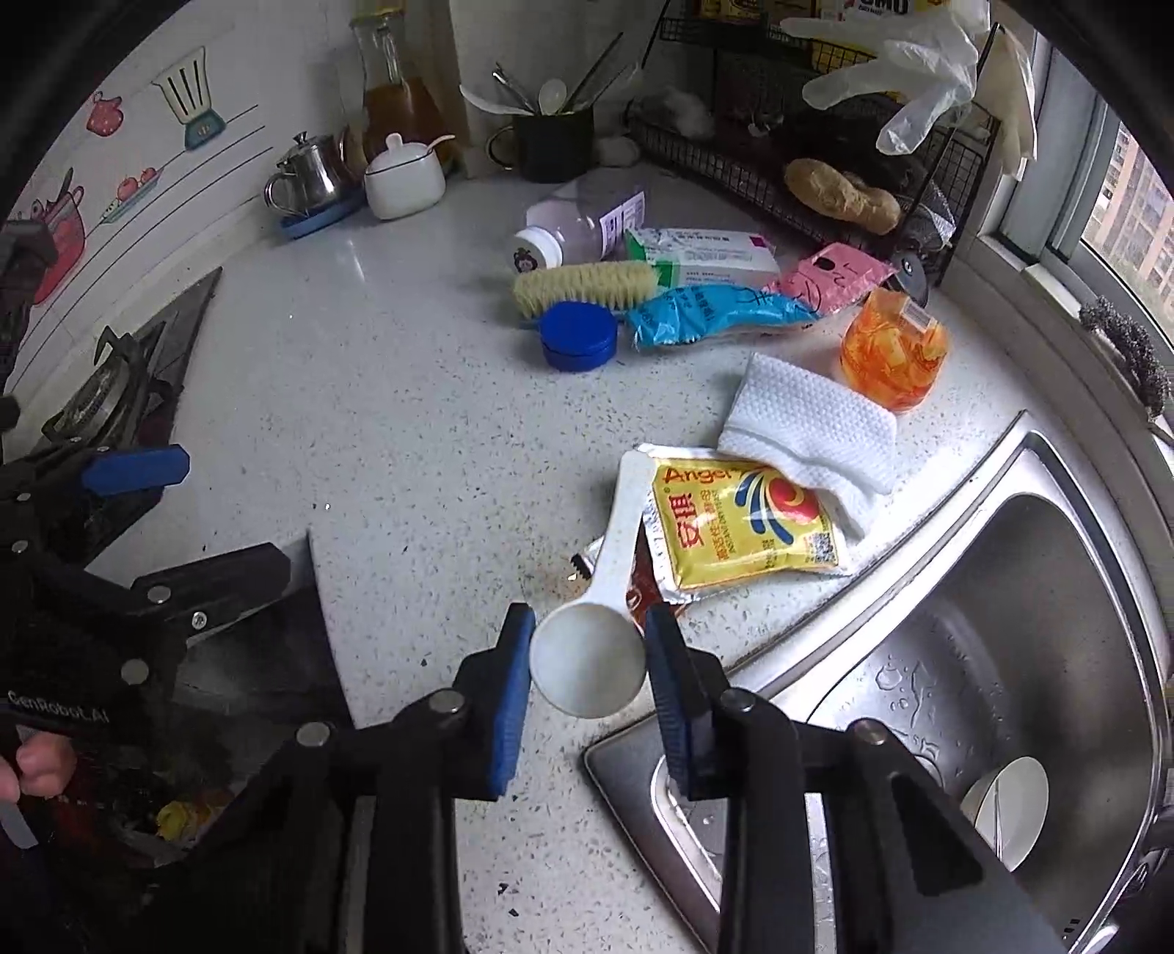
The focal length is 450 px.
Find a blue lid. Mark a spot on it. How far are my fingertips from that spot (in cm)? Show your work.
Where the fingertips would meet: pixel (592, 626), depth ≈ 12.9 cm
Blue lid: pixel (579, 334), depth ≈ 23.4 cm
Ahead = object depth − fingertip depth = 23.4 − 12.9 = 10.5 cm
Right of the fingertips ≈ -0.6 cm
Down from the fingertips ≈ -13.0 cm
Straight-line distance = √(ahead² + right² + down²) = √(10.5² + (-0.6)² + (-13.0)²) = 16.7 cm
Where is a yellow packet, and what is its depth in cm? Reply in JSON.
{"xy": [740, 527], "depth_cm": 17.8}
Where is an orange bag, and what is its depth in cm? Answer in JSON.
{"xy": [891, 351], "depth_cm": 19.4}
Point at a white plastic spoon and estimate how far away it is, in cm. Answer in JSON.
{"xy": [588, 660], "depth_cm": 11.3}
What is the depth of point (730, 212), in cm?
36.1
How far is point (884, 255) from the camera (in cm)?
24.9
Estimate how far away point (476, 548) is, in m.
0.19
